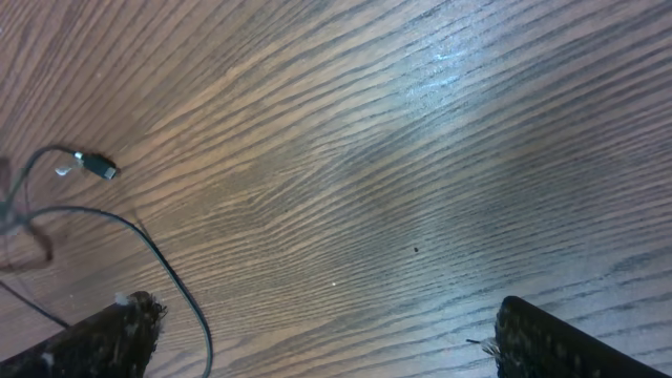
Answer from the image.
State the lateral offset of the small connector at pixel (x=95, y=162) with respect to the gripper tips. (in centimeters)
18.5 cm to the left
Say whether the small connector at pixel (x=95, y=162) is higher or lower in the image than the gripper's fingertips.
higher
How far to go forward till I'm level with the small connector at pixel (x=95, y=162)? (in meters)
about 0.173 m
